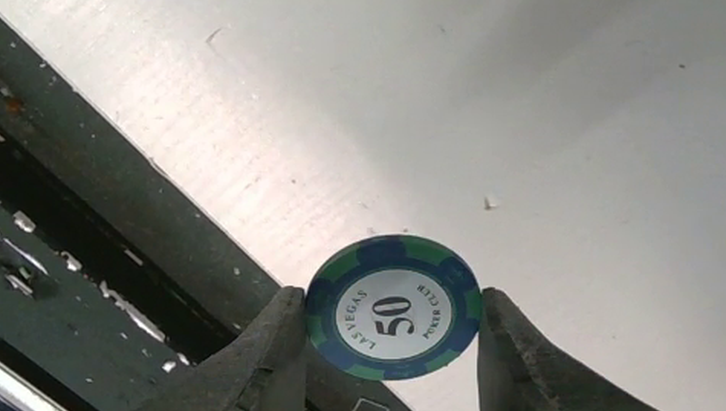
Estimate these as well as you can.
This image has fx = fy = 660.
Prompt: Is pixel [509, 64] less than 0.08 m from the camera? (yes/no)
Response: No.

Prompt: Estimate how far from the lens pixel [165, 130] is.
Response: ~0.195 m.

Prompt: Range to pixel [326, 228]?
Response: ~0.209 m.

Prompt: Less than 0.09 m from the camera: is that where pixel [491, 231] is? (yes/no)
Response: No.

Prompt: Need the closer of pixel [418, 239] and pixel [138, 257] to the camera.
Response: Pixel [418, 239].

